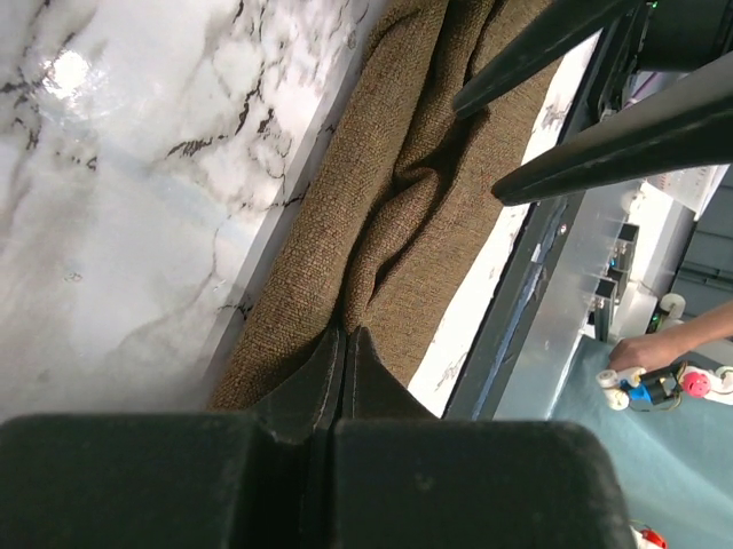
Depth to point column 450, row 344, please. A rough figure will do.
27 cm
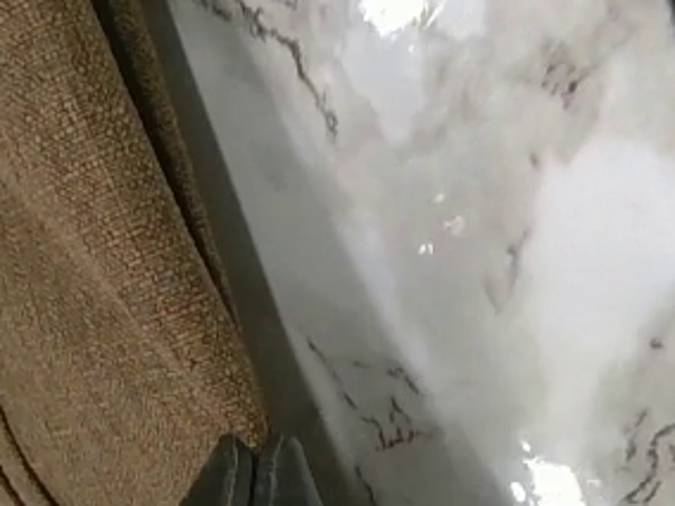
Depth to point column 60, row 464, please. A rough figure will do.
20 cm
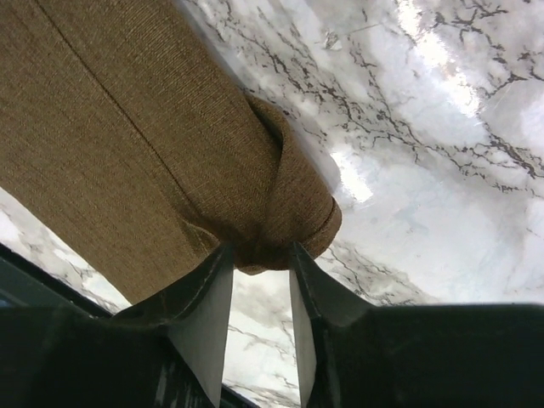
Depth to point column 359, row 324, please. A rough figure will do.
4 cm
